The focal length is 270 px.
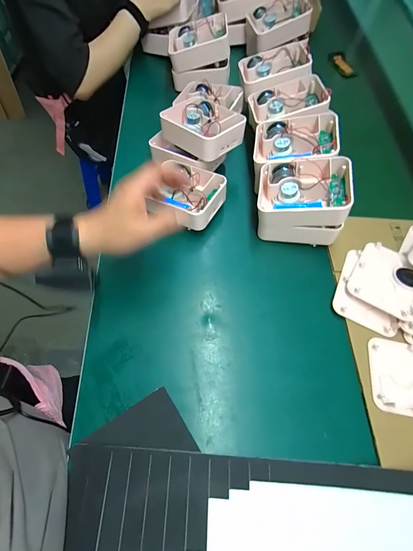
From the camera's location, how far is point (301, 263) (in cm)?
46.5

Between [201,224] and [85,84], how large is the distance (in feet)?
1.46

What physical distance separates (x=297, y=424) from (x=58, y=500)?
0.29 meters

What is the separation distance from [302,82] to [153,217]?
445 millimetres

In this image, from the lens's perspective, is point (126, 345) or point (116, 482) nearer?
point (116, 482)

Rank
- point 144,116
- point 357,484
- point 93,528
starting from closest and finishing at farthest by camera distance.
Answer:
point 93,528 < point 357,484 < point 144,116

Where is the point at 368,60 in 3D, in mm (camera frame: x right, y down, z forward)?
(642, -854, 1180)

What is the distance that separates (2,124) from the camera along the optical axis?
1479 millimetres

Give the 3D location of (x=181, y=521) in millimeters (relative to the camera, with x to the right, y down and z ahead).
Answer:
(-29, 284, 297)

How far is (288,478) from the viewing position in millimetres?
324

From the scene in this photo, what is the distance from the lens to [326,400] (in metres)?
0.36

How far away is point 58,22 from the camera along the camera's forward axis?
556mm

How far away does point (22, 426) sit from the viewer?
0.30 metres

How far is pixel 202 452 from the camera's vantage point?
0.33 m

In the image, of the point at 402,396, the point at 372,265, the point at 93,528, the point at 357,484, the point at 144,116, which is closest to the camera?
the point at 93,528

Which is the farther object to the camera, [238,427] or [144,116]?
[144,116]

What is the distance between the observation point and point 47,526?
250mm

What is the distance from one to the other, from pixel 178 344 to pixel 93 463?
0.587ft

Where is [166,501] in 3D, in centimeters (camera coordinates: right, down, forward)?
(-4.7, 26.5, 30.2)

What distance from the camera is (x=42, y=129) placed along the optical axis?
151.3cm

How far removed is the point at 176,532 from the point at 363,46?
5.338 feet

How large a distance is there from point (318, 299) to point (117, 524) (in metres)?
0.39

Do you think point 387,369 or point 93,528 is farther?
point 387,369
